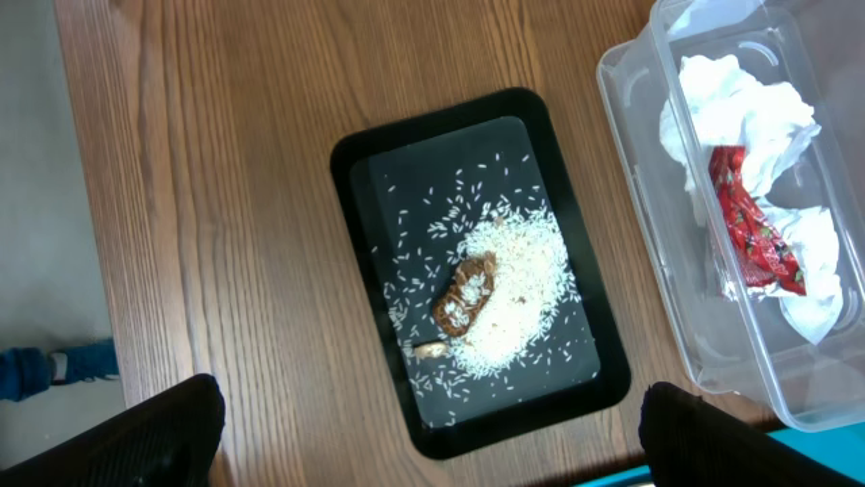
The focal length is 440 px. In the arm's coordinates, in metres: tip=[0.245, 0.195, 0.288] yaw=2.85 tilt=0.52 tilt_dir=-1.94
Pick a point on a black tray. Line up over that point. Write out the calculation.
Black tray: pixel (488, 135)
Going straight down, the gripper lands at: (418, 305)
Error right in the image ≈ 0.061 m
Error up in the image ≈ 0.154 m
Image right, in the arm's axes = (cos(yaw), sin(yaw)) = (cos(2.85), sin(2.85)) = (-0.958, 0.287)
Image up, in the arm's axes = (-sin(yaw), cos(yaw)) = (-0.287, -0.958)
Move = error right × image right + error up × image up = 0.061 × (-0.958, 0.287) + 0.154 × (-0.287, -0.958) = (-0.103, -0.130) m
New position = tip + move = (0.245, 0.195) + (-0.103, -0.130) = (0.142, 0.065) m
Distance to move = √((-0.103)² + (-0.130)²) = 0.166 m
Lined up before moving (within 0.02 m)? 0.166 ≥ 0.02, so no
